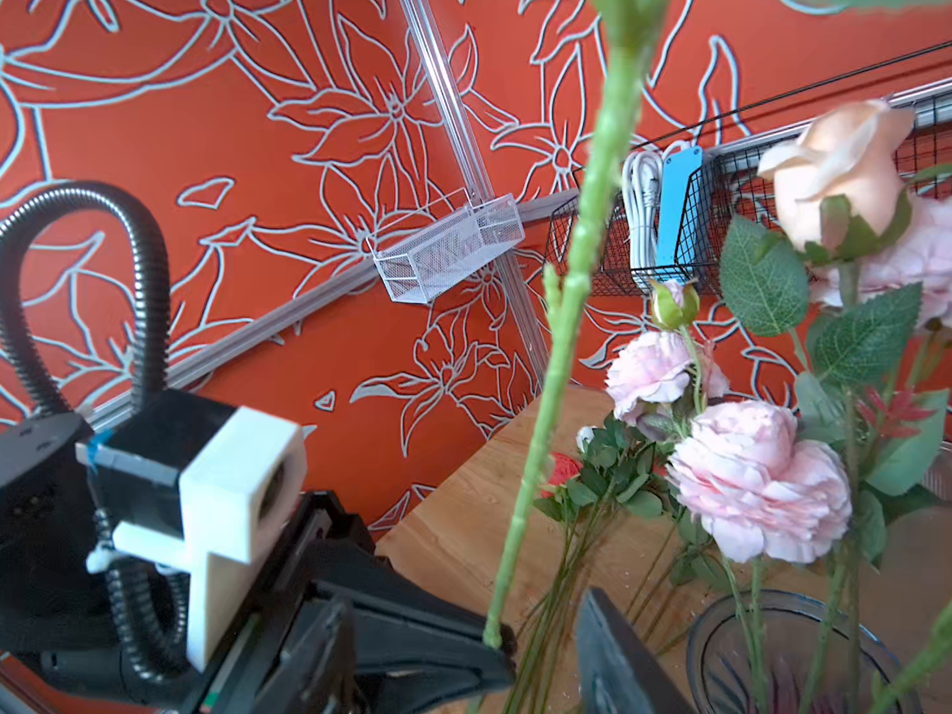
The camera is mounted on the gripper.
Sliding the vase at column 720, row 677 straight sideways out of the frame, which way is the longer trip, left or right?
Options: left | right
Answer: left
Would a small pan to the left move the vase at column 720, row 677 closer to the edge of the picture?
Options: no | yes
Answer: yes
